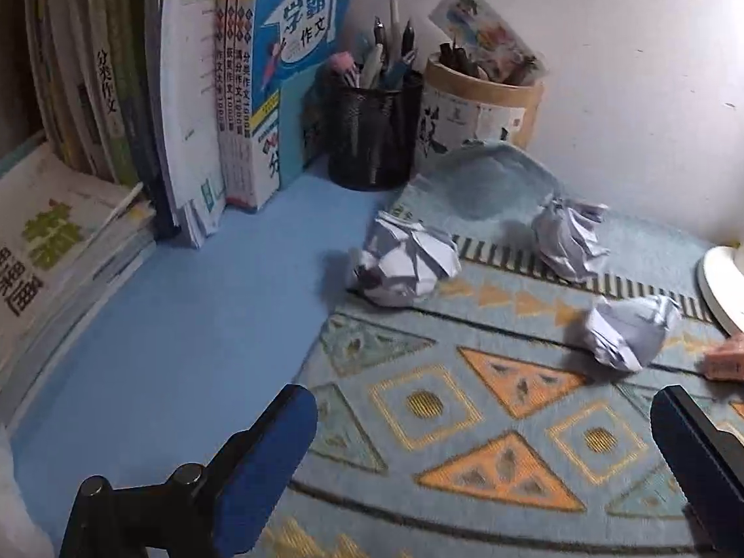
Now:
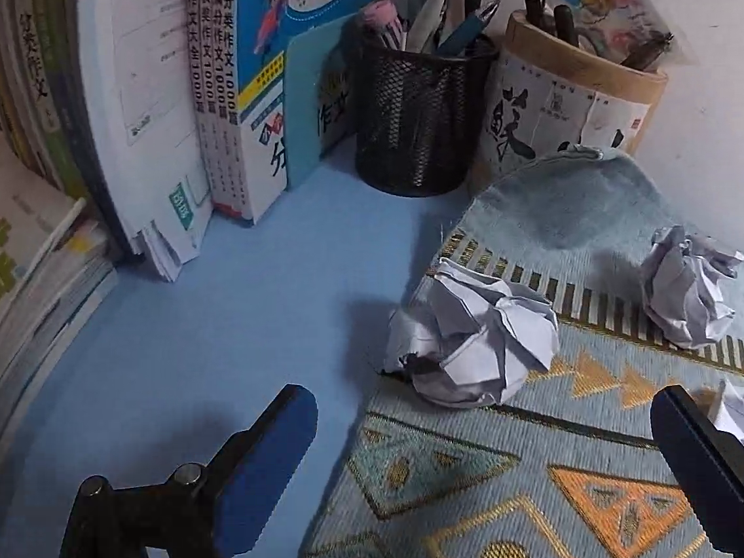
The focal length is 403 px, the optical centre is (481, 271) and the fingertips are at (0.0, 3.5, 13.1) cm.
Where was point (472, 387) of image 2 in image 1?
[398, 283]
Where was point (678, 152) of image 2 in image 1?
[570, 144]
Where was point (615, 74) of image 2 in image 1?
[494, 89]
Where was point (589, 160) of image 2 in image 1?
[480, 149]
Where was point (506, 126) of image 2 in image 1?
[428, 134]
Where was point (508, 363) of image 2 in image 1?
[419, 265]
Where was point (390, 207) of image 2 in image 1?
[353, 198]
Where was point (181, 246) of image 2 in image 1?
[207, 222]
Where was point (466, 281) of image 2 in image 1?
[395, 223]
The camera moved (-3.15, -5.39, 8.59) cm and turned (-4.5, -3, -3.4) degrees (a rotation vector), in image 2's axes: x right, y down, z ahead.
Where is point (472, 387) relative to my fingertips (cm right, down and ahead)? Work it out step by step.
Same point in image 1: (398, 283)
Lens distortion: small
With the camera's turn undone = (398, 283) rotated by (4.5, 3, 3.4) degrees = (420, 247)
Shift in y = 247 − 387 = -140 px
Pixels from centre = 247 − 271 = -24 px
Depth = (focal length × move down − pixels from centre × move ahead) / shift = (403 × (-5.39) − (-24) × 8.59) / (-140) = (-2172.17 − (-206.16)) / (-140) = -1966.01 / (-140) = 14.0 cm
Right of the camera ≈ -0.3 cm
Down from the camera ≈ 4.2 cm
Offset = (right, down, depth) − fingertips = (-0.3, 4.2, 14.0) − (0.0, 3.5, 13.1) = (-0.3, 0.7, 0.9) cm
Would closing now pinch that exact spot? maybe
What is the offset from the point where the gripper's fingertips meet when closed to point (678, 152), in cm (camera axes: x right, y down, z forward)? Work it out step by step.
Same point in image 1: (570, 144)
Lens distortion: too large to triangulate
Depth ≈ 25.3 cm
Right of the camera ≈ 14.0 cm
Down from the camera ≈ -8.5 cm
Offset = (right, down, depth) − fingertips = (14.0, -8.5, 25.3) − (0.0, 3.5, 13.1) = (14.0, -12.0, 12.2) cm
Would closing now pinch that exact spot? no
